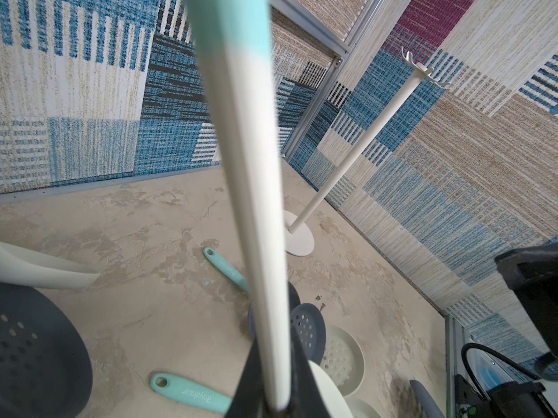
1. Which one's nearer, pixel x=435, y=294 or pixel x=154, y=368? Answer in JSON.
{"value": "pixel x=154, y=368"}
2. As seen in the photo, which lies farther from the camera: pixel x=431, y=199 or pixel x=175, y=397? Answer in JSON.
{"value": "pixel x=431, y=199"}
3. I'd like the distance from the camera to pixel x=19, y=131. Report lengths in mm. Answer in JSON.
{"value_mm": 318}
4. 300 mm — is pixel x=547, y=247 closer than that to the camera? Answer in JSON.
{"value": true}
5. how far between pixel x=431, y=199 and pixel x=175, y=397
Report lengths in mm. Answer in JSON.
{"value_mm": 731}
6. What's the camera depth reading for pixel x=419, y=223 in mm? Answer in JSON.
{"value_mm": 714}
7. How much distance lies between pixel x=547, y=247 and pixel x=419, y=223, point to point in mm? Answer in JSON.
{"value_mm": 598}
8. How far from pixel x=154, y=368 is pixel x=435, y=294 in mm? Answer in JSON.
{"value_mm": 778}
